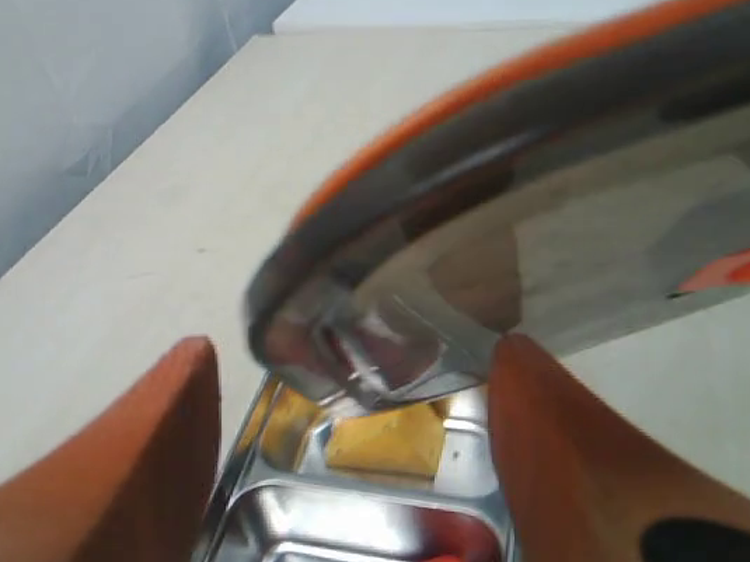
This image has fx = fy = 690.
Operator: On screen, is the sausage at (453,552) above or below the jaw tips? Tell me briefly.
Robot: In the picture, the sausage at (453,552) is below the jaw tips.
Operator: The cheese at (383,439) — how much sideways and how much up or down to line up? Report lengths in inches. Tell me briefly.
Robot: About 0.8 in to the right and 7.4 in down.
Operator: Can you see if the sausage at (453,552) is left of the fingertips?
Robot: no
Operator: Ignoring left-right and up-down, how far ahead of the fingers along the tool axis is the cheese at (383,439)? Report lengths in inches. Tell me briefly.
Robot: Close to 8.6 in.
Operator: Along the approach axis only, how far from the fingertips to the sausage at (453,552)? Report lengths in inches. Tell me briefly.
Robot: That'd be 6.6 in.
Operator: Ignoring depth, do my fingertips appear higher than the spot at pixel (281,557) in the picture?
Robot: Yes.
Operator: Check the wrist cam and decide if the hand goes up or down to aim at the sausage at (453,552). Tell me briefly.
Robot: Shift down.
